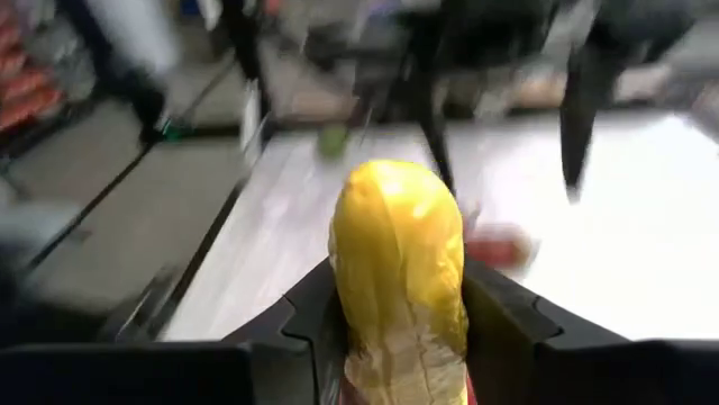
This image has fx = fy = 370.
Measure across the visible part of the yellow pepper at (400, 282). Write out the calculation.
Real span: about 2.8 cm
Endpoints: (336, 287), (462, 279)
Span in pixels = sqrt((462 - 336)^2 + (287 - 279)^2) = 126 px
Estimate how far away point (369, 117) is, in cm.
70.6
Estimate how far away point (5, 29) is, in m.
2.43
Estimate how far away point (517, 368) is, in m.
0.07
